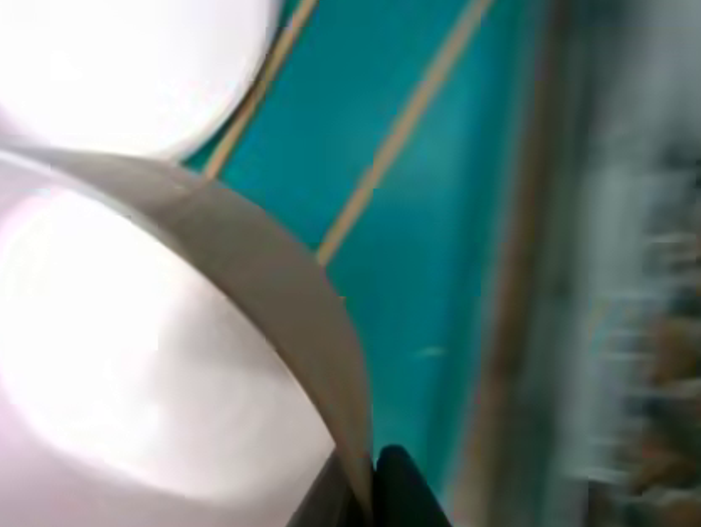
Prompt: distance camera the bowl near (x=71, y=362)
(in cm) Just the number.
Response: 15.2

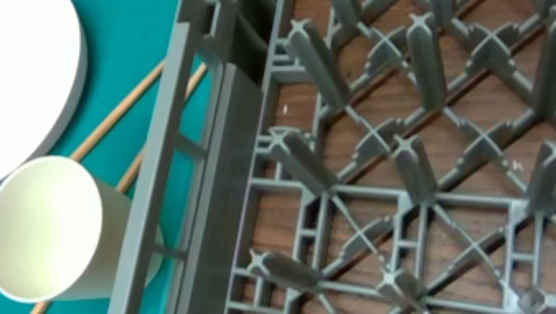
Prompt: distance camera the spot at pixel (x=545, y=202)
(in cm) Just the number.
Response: 23.9

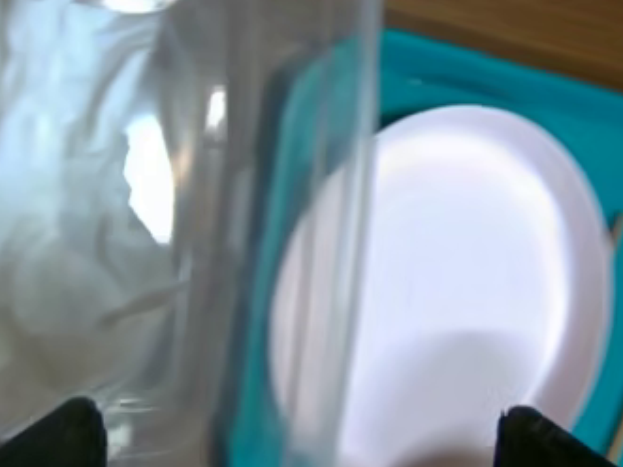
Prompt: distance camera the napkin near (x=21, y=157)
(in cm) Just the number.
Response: 18.3

